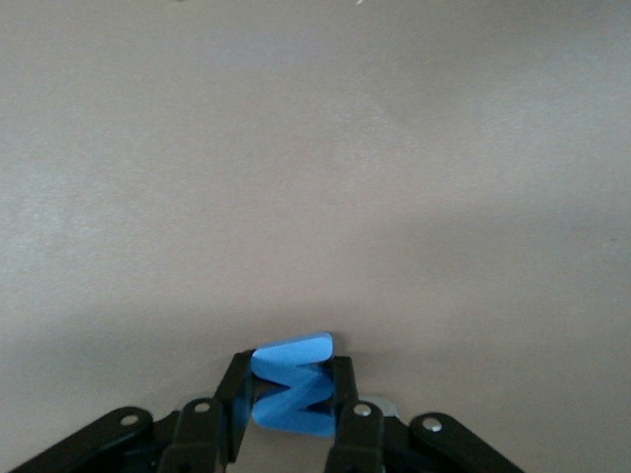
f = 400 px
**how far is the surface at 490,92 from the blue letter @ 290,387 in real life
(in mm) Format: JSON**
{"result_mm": 138}

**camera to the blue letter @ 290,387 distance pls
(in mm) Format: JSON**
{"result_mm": 146}

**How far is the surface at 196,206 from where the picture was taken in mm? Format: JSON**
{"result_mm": 156}

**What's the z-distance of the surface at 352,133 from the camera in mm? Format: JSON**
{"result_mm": 156}

